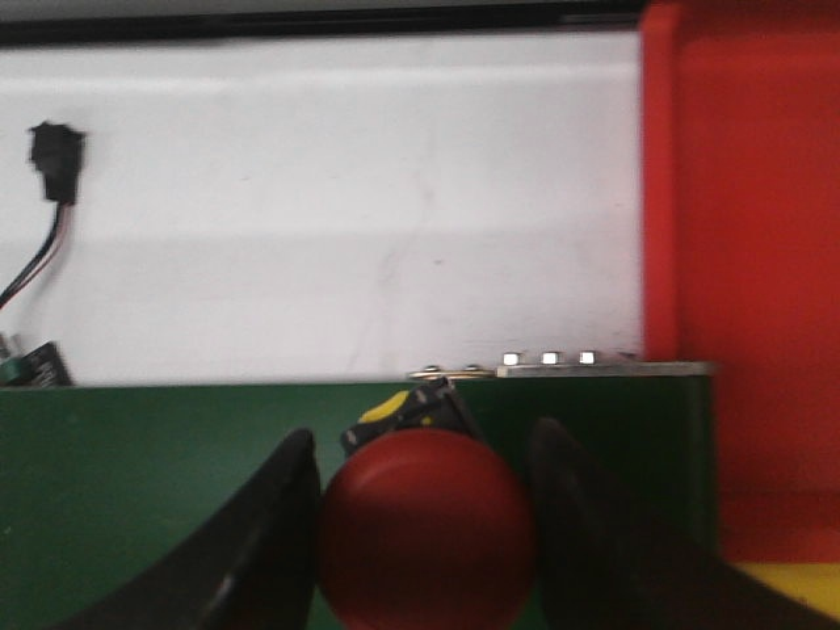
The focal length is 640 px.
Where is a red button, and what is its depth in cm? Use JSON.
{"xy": [427, 538], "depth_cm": 9.7}
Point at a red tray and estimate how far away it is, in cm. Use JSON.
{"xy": [748, 197], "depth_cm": 30.4}
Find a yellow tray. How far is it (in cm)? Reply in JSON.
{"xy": [817, 584], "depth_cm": 25.3}
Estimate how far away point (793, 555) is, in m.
0.253
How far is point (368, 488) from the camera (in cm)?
9.9
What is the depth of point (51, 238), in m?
0.328
